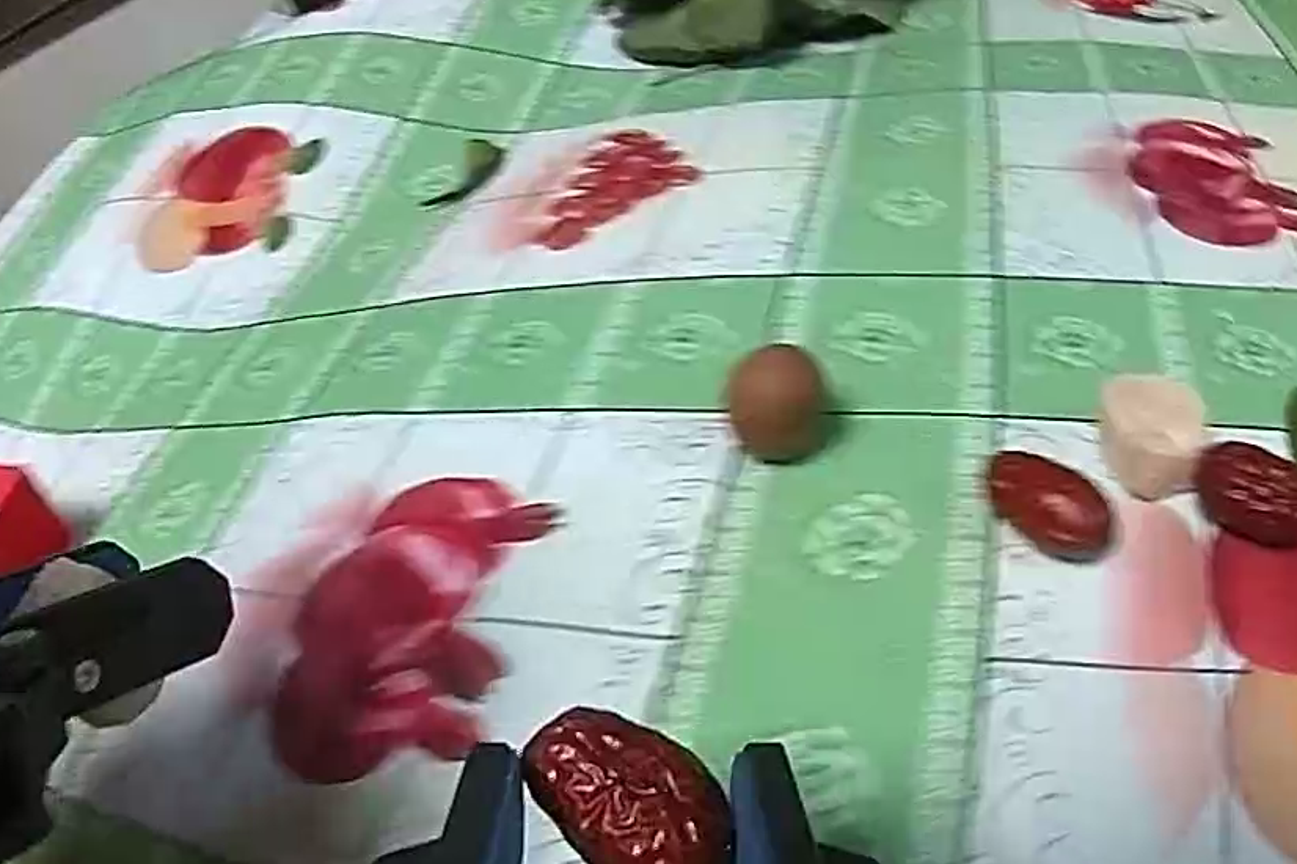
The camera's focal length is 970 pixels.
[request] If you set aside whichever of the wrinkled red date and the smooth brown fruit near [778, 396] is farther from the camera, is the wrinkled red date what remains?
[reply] yes
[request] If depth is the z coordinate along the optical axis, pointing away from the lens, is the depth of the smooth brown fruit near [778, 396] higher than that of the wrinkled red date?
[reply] yes
